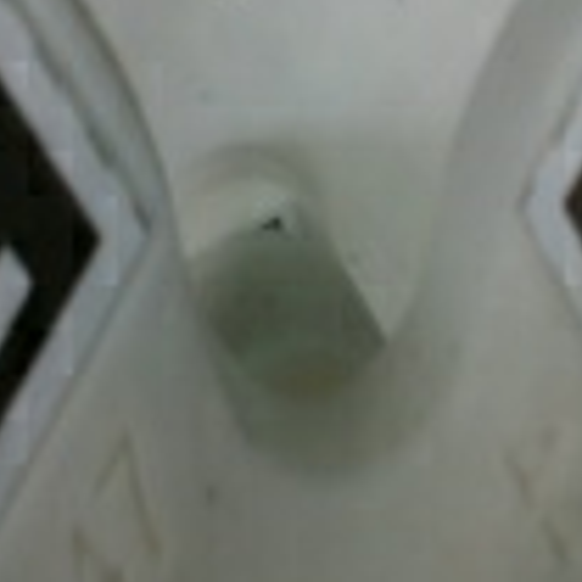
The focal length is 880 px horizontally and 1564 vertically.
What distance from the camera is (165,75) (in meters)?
0.174

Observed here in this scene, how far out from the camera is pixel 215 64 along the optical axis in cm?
17.5

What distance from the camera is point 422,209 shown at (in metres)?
0.184

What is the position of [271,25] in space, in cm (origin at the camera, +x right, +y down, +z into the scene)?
(-0.4, -3.0, 17.6)

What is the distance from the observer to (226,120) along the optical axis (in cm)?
17.7

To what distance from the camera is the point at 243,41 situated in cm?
17.6

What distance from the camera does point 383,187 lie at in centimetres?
18.2

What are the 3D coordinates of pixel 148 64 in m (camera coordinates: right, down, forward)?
(-0.028, -0.025, 0.174)

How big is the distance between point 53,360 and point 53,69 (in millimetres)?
12

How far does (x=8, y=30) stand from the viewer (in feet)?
0.190

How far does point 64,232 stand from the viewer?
6.1 centimetres

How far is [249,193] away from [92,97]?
0.389 ft

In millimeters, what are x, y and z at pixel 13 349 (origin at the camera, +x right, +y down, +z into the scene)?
(-20, 2, 62)

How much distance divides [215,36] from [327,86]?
0.076ft

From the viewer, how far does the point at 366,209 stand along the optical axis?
18.2 cm
